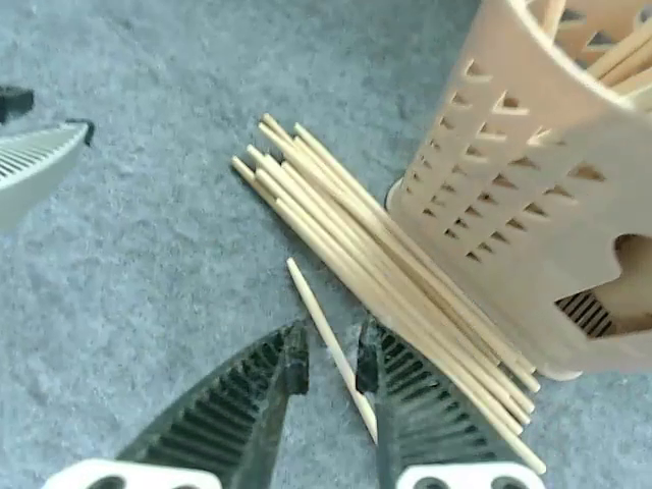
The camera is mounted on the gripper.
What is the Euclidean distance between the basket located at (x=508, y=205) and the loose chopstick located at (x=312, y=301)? 4.3 inches
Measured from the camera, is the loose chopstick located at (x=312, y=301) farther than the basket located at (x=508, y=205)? Yes
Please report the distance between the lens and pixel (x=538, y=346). 9.1 inches
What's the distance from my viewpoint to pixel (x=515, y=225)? 7.3 inches
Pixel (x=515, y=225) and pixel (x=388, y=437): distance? 4.9 inches
